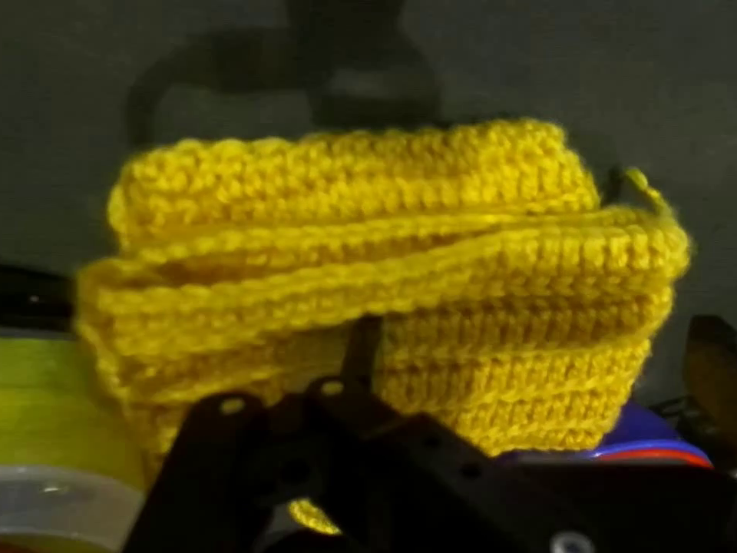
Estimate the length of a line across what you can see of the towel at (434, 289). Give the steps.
True size ≈ 16.3 cm
Edge pixels: (75, 309), (681, 277)
Apparent size = √((681 − 75)² + (309 − 277)²) = 607 px
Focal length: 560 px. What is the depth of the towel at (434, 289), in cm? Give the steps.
Distance from the camera = focal length × true size / apparent size = 560 × 16.3 / 607 = 15.0 cm
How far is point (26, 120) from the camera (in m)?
0.139
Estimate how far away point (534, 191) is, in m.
0.153
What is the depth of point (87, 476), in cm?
14.5
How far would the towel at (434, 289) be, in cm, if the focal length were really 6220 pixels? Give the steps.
Distance from the camera = focal length × true size / apparent size = 6220 × 16.3 / 607 = 167.0 cm
